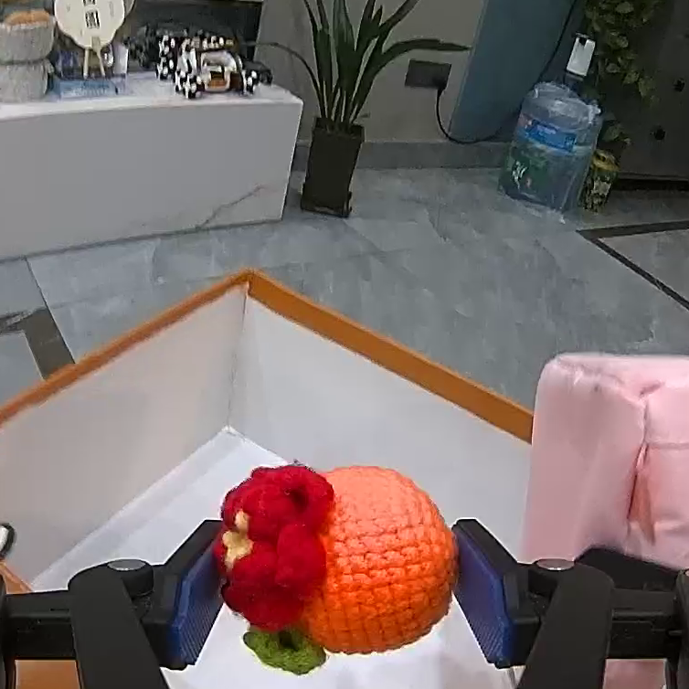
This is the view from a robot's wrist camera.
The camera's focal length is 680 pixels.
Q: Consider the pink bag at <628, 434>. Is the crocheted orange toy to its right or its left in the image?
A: left
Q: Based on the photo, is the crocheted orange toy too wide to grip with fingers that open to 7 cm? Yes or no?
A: no
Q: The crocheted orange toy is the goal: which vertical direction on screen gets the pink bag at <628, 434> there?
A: down
